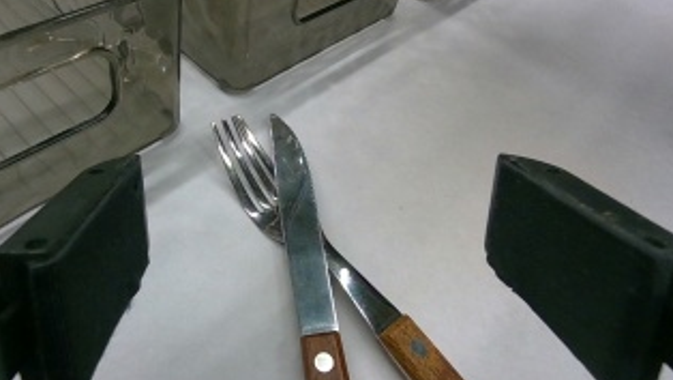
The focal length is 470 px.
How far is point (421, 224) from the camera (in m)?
0.200
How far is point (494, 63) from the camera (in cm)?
29.7
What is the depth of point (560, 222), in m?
0.077
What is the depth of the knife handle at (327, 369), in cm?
14.5
